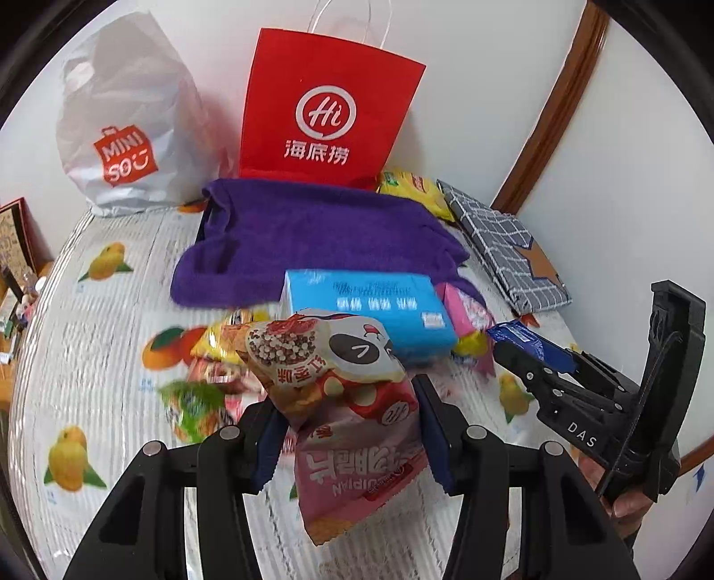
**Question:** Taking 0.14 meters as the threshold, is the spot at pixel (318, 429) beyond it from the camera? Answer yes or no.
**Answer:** no

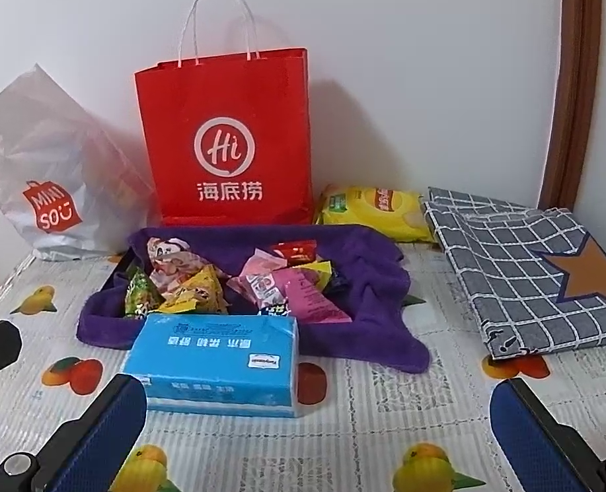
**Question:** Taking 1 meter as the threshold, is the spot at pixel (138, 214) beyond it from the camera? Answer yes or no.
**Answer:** no

